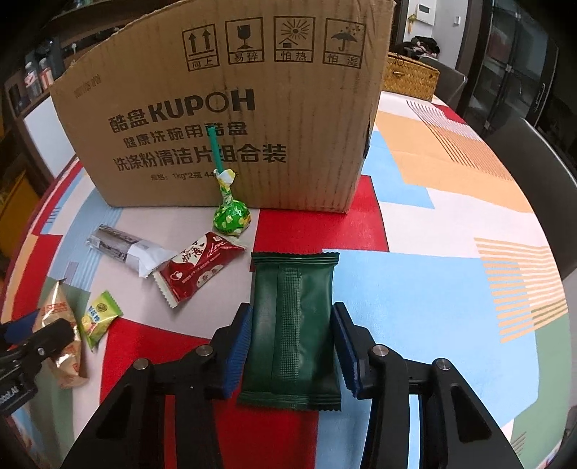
the tabletop at pixel x=450, y=288 camera distance: 13.2 centimeters
the green pack at pixel x=294, y=324 or the green lollipop at pixel x=230, y=216 in front: The green pack
estimated depth of the carton at pixel x=224, y=108: 9.4 centimeters
the spot at x=198, y=124 distance from viewpoint: 10.1 centimeters
lens-to-red sweet at pixel x=198, y=271 distance: 12.5 centimeters
